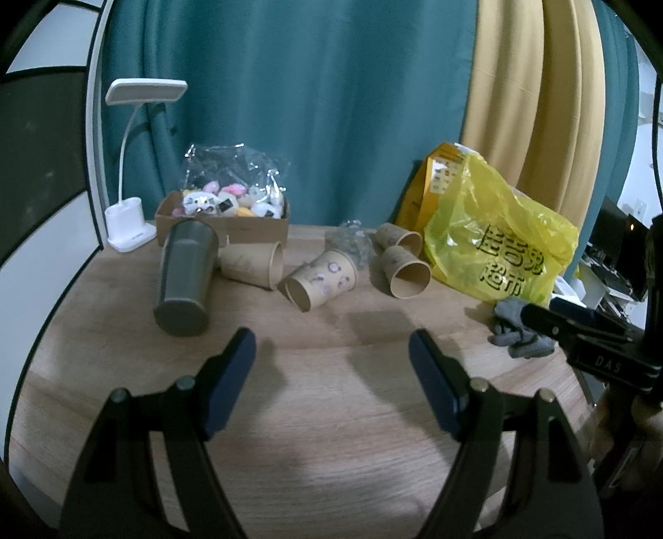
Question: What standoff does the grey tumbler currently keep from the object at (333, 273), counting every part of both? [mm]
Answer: 100

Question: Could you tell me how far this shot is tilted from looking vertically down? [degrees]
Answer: 57

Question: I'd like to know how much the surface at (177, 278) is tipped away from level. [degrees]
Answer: 11

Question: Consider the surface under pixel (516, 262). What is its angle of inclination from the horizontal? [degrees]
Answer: 63

